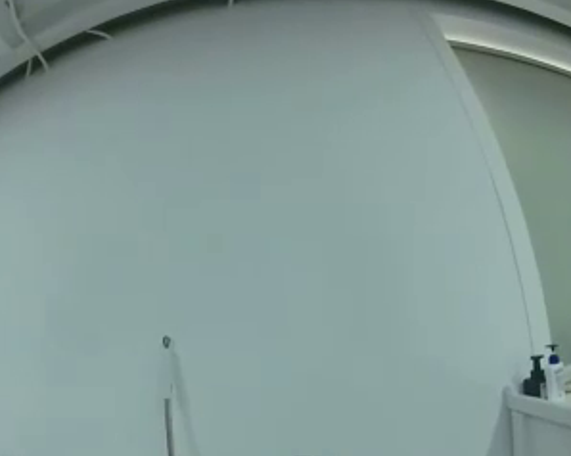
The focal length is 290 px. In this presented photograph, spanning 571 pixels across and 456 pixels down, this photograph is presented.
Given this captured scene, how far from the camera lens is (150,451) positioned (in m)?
0.659

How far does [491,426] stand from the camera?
60.2 cm

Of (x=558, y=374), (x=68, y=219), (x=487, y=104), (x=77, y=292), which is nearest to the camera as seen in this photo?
(x=558, y=374)

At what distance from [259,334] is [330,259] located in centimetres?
29.9

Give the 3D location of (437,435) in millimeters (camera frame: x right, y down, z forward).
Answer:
(439, 576, 613)

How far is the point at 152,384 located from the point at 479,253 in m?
1.100

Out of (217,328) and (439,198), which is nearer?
(217,328)

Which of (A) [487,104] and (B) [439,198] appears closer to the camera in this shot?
(B) [439,198]

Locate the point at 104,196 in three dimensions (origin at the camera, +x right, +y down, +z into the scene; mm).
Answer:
(-637, -140, 999)

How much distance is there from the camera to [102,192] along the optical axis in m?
1.006

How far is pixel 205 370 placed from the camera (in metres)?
0.746

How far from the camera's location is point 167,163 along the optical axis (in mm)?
1022

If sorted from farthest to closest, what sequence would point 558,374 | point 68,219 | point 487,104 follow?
point 487,104
point 68,219
point 558,374

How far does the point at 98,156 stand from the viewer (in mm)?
1072

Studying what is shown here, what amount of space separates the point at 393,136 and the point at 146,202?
2.825ft

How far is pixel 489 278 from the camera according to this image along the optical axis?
0.789 metres

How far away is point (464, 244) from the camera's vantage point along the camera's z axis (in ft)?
2.753

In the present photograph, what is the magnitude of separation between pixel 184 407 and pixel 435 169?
1.106 m

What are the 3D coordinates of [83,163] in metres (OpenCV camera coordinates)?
(-0.773, -0.285, 1.068)

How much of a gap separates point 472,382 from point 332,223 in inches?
25.62

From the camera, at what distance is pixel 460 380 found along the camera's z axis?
0.672 metres

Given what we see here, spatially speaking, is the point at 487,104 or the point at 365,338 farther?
the point at 487,104

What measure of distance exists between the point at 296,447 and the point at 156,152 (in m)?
1.072
